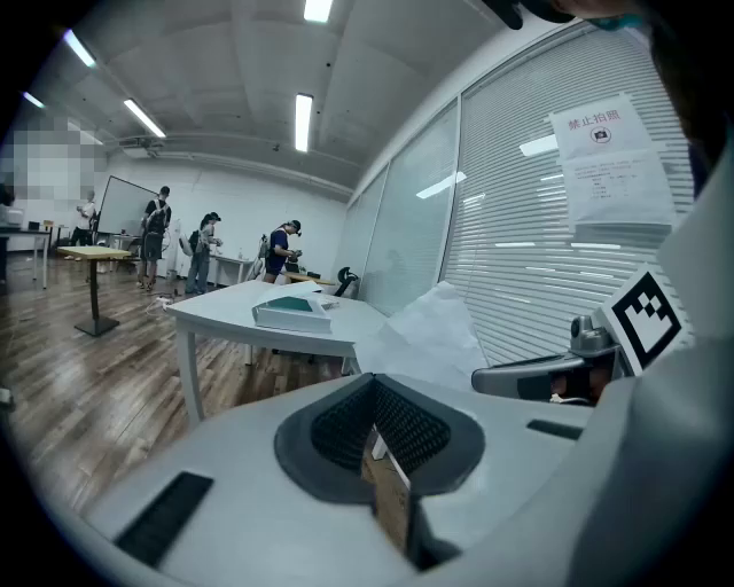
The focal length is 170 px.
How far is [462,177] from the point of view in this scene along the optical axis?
0.74 meters

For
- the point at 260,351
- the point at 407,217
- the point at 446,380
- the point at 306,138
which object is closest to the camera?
the point at 446,380

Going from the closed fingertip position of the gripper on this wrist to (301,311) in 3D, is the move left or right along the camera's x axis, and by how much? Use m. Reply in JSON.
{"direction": "left", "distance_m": 0.247}

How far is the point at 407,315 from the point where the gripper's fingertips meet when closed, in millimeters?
128

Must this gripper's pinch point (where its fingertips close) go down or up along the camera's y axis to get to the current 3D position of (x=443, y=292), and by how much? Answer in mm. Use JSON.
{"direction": "up", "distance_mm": 49}

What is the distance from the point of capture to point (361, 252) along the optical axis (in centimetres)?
203.8

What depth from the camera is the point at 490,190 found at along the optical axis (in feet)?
1.93

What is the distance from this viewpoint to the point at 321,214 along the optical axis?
3.82 metres

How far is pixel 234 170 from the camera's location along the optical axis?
295.6 cm

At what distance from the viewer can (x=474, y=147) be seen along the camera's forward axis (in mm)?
669

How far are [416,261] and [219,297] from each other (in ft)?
3.43

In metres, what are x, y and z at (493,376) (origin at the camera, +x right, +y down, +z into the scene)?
(0.114, 0.080, 0.129)

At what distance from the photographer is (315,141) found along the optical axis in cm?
298.4

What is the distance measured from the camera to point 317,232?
382.1 cm

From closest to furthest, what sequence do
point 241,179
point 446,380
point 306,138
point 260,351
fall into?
point 446,380
point 260,351
point 306,138
point 241,179

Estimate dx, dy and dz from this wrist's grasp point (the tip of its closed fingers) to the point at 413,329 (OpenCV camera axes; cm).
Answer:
(4.8, -0.2, 10.4)

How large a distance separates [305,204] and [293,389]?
3832mm

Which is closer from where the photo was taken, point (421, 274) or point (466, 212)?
point (466, 212)

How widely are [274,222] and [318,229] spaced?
1.01 m

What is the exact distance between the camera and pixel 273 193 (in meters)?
3.38

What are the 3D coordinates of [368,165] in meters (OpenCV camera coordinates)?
(-0.017, -2.286, 2.790)

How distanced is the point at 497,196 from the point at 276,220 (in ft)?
13.40

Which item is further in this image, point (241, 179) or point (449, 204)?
point (241, 179)

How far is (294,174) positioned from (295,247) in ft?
5.14

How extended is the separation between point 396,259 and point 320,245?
3042 millimetres

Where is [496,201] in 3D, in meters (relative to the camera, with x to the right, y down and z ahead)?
(0.511, -0.359, 0.565)

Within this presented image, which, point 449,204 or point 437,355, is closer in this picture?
point 437,355
